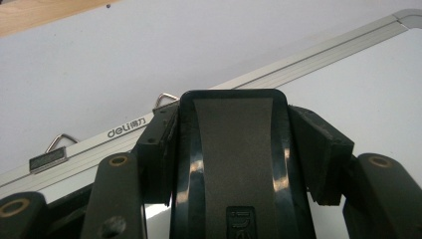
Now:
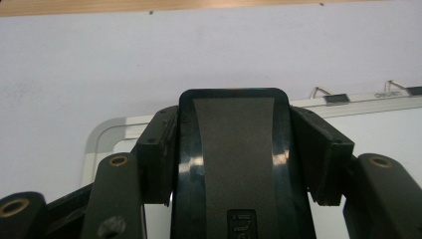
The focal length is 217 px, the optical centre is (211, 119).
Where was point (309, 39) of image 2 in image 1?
[77, 61]
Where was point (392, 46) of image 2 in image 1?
[184, 40]
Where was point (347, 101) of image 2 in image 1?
[64, 157]
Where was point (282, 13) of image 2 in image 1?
[55, 33]
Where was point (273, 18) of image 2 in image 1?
[40, 43]
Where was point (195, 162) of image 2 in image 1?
moved
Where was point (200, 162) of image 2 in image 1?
moved
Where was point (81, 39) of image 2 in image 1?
out of view
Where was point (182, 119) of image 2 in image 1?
on the gripper
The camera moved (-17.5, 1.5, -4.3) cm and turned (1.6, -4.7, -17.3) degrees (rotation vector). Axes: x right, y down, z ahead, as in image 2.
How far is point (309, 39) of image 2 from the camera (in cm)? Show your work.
Same point in image 1: (77, 61)
Lens distortion: small
Without the rotation = (77, 61) rotated by (-1.6, 4.7, 17.3) degrees = (122, 37)
Shift in x = 122 - 309 = -187 px
Pixels from centre = 122 - 211 = -89 px
Depth = (focal length * move right - pixels from centre * move ahead) / shift = (217 * (-17.5) - (-89) * (-4.3)) / (-187) = (-3797.5 - 382.7) / (-187) = -4180.2 / (-187) = 22.4 cm
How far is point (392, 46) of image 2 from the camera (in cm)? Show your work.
Same point in image 1: (184, 40)
Lens distortion: small
Without the rotation = (184, 40) rotated by (-1.6, 4.7, 17.3) degrees = (225, 45)
Shift in x = 225 - 392 = -167 px
Pixels from centre = 225 - 211 = 14 px
Depth = (focal length * move right - pixels from centre * move ahead) / shift = (217 * (-17.5) - 14 * (-4.3)) / (-167) = (-3797.5 - (-60.2)) / (-167) = -3737.3 / (-167) = 22.4 cm
